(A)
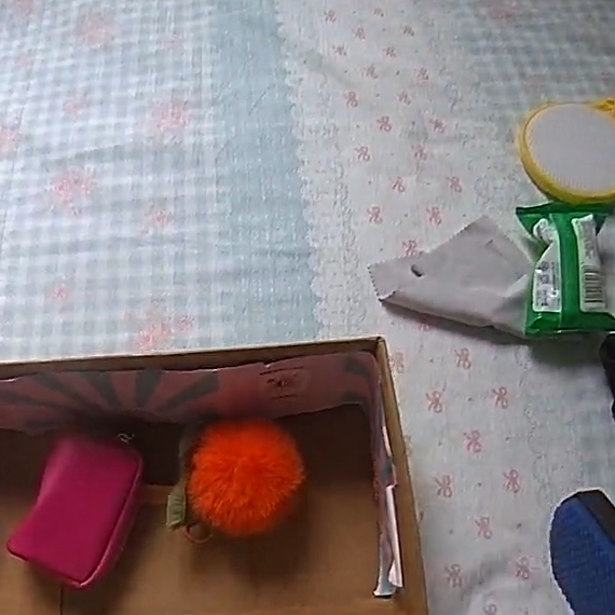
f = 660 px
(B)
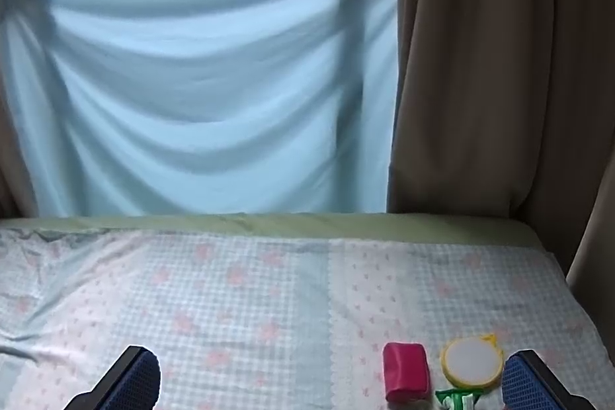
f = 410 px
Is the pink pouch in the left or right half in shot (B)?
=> Right.
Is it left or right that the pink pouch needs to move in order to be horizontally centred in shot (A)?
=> Right.
